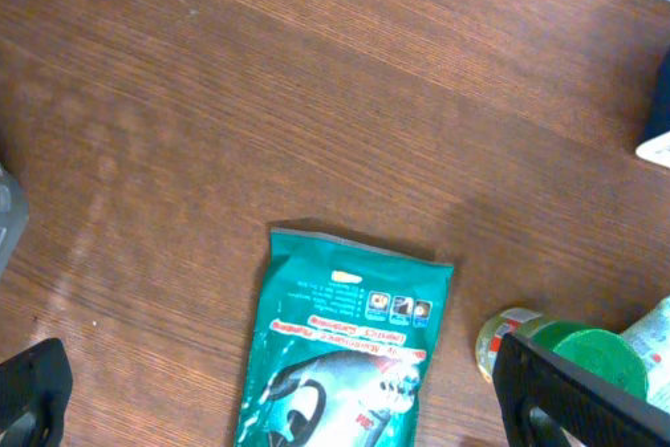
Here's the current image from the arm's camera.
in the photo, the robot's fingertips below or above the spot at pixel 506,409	Above.
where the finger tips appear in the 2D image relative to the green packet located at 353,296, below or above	Below.
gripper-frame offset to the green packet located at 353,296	0.05 meters right, 0.12 meters down, 0.18 meters forward.
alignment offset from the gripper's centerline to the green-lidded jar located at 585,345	0.18 meters right, 0.11 meters down.
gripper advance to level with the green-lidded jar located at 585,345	0.12 meters.
